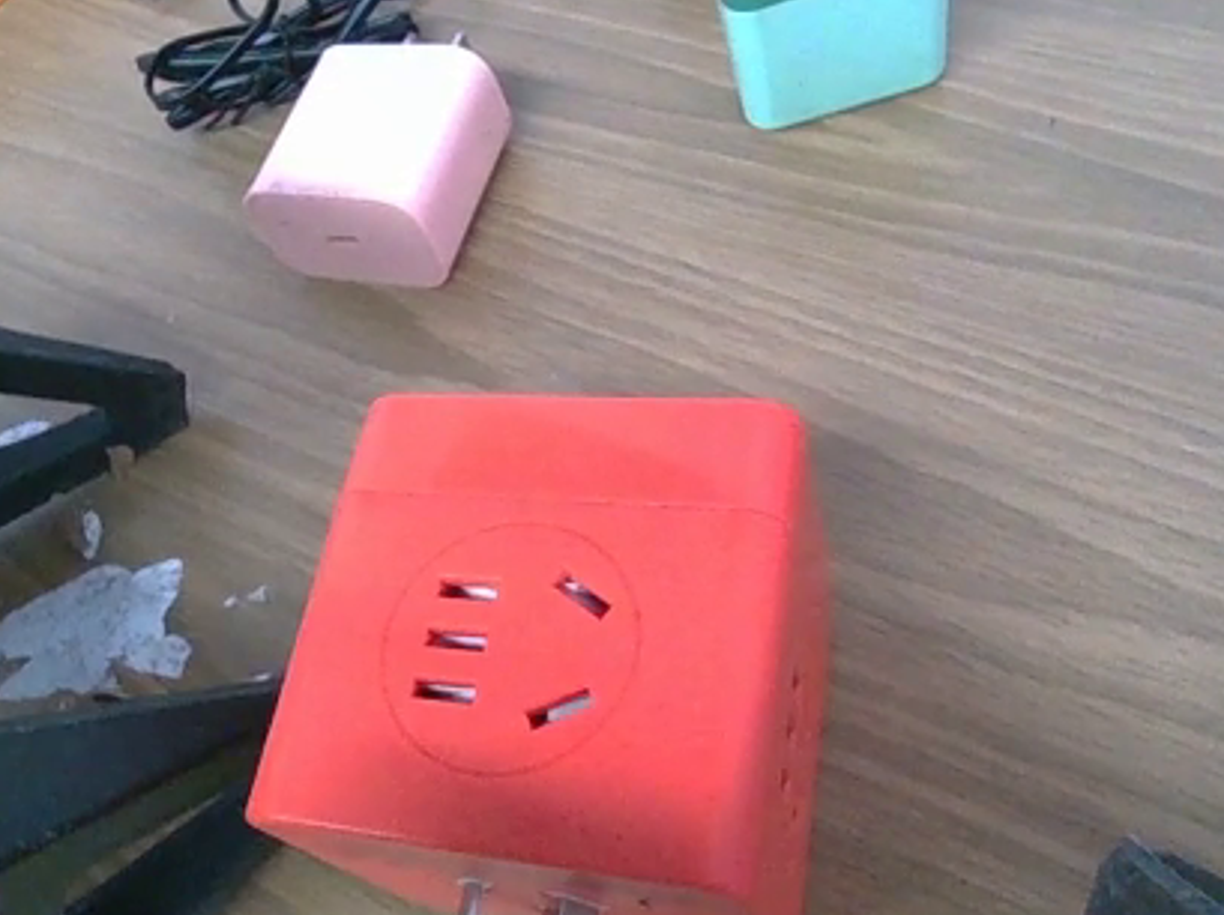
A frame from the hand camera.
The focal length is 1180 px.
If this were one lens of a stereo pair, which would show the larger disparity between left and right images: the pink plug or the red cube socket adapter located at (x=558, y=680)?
The red cube socket adapter

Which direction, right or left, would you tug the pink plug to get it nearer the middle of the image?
Right

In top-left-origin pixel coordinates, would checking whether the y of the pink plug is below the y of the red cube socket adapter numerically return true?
Yes

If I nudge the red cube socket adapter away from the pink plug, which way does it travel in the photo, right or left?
Right

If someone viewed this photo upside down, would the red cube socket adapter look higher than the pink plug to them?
Yes

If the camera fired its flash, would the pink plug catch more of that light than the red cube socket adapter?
No

